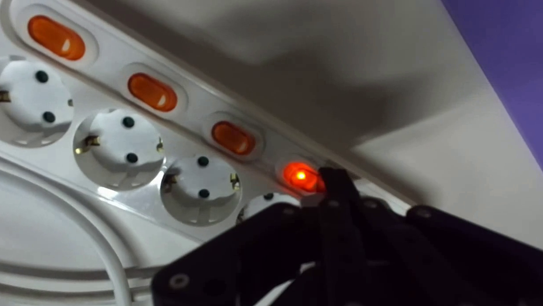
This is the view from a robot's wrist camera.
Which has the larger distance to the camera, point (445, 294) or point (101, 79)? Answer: point (101, 79)
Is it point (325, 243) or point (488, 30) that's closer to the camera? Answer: point (325, 243)
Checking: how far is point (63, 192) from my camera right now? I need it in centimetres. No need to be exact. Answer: 19
